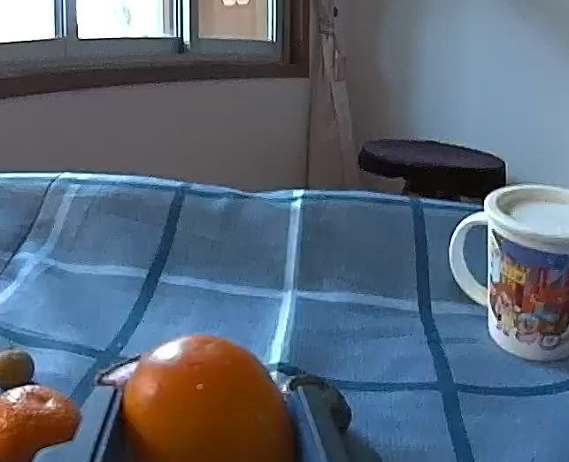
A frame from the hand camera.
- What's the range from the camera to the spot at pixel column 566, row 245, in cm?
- 29.6 cm
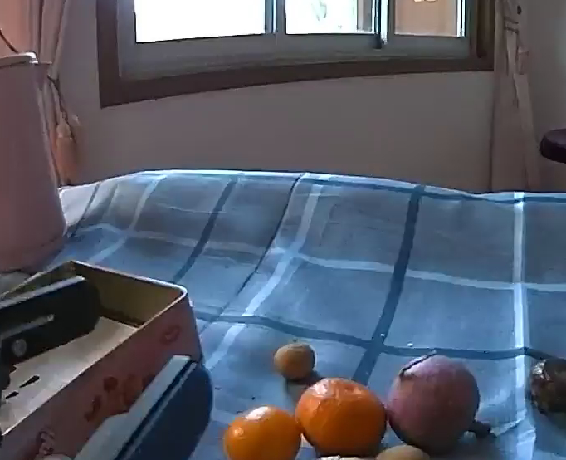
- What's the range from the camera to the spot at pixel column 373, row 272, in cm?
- 43.8 cm
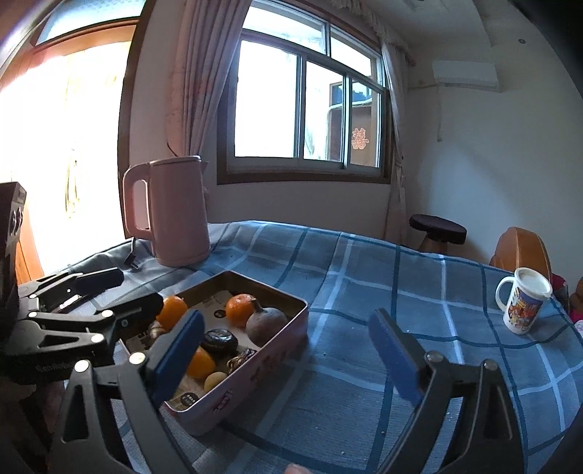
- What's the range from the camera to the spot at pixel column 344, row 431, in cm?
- 14.5 cm
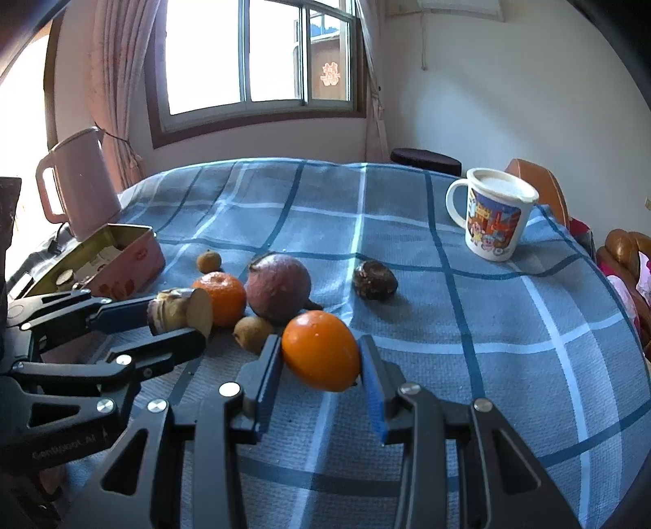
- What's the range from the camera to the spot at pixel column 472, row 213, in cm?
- 25.4 cm
